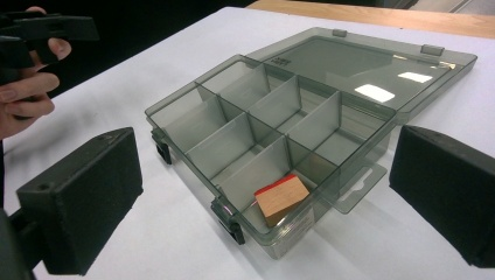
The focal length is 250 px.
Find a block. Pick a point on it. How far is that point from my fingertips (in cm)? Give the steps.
Where the fingertips would meet: pixel (267, 154), depth ≈ 11.2 cm
Block: pixel (281, 197), depth ≈ 17.9 cm
Ahead = object depth − fingertip depth = 17.9 − 11.2 = 6.7 cm
Right of the fingertips ≈ 1.6 cm
Down from the fingertips ≈ 3.4 cm
Distance = √(ahead² + right² + down²) = √(6.7² + 1.6² + 3.4²) = 7.7 cm
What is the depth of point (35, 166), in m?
0.317
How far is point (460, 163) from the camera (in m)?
0.062
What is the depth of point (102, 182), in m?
0.067
